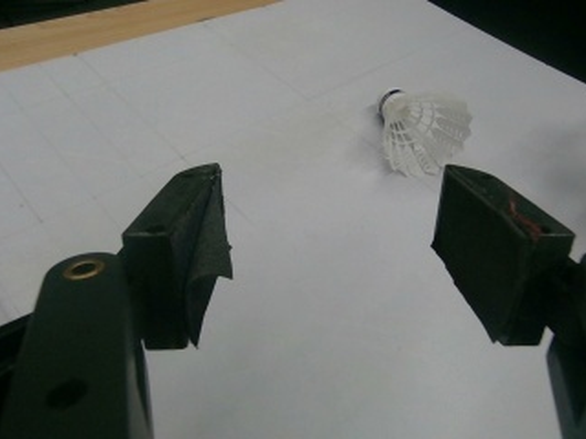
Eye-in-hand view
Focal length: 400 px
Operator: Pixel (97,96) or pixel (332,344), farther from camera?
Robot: Pixel (97,96)
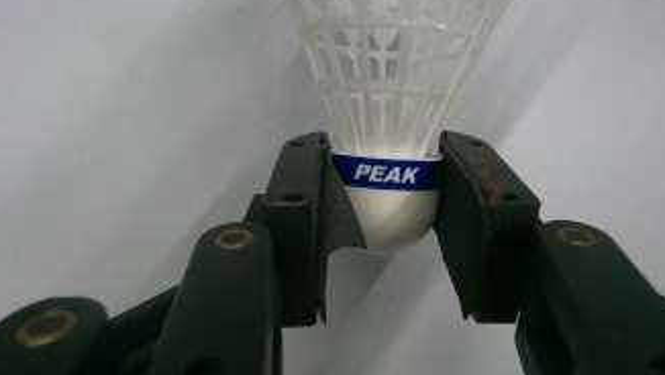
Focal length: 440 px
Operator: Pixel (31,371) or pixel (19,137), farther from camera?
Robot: Pixel (19,137)
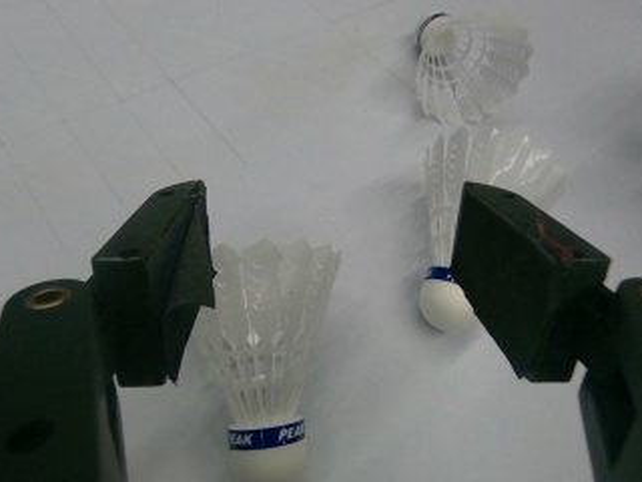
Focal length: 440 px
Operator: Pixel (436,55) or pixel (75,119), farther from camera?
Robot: Pixel (436,55)
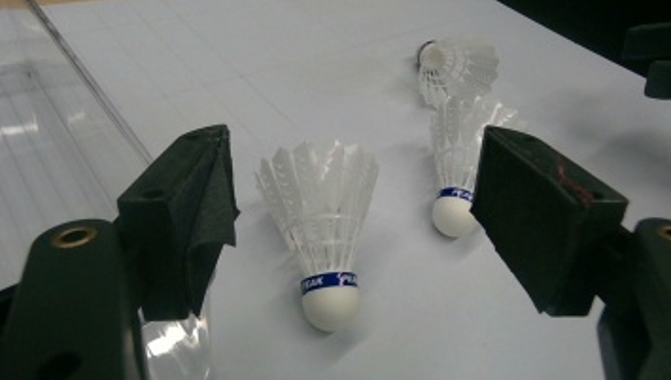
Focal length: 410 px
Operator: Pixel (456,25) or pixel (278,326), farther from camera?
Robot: Pixel (456,25)
